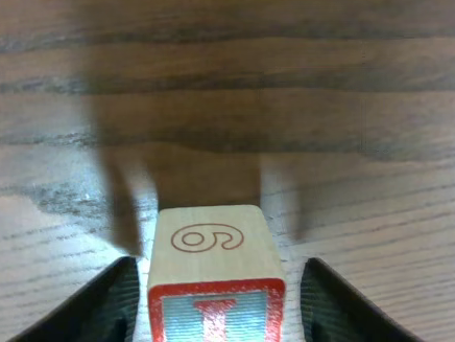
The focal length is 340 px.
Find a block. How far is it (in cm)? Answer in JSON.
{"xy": [217, 279], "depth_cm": 7.0}
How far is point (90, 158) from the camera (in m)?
0.090
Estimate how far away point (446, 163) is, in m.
0.099
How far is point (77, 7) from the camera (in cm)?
7.6
